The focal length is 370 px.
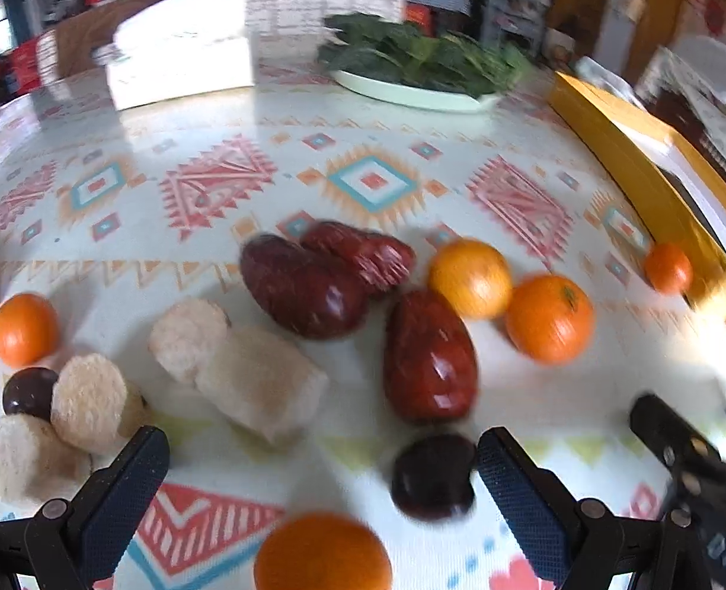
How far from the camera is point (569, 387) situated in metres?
0.131

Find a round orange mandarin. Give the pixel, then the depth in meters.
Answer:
[323,576], 0.062 meters

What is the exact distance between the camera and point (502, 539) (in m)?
0.094

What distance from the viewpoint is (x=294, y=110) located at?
25.8cm

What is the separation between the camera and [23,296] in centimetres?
10.1

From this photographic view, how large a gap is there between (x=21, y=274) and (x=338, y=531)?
0.215 meters

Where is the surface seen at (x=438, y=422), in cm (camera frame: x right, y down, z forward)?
(2.3, 3.8, 10.3)

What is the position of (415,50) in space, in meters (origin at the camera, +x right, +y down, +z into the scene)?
(0.050, -0.206, 0.255)

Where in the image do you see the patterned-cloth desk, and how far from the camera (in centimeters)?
(373, 120), 25.4 centimeters

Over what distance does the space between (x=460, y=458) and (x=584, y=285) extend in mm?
130

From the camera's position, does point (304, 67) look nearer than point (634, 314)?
No

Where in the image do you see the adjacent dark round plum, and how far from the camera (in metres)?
[432,475], 0.088 metres

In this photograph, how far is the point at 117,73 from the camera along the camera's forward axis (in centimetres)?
23.5

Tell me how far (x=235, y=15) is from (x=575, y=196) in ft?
1.080

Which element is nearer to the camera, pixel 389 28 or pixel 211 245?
pixel 211 245

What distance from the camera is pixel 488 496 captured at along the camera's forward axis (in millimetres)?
103

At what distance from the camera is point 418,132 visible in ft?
0.810

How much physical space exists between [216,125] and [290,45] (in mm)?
273

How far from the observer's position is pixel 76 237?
16.0 cm
